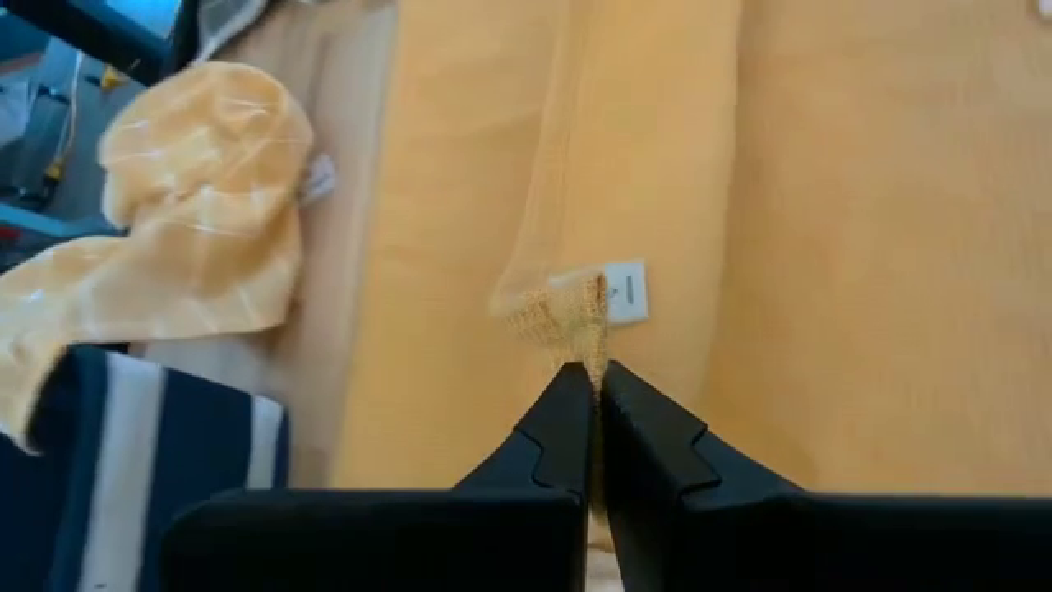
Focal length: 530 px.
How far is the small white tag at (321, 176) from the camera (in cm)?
40.9
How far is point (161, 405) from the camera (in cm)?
28.0
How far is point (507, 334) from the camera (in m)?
0.30
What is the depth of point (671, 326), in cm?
25.5
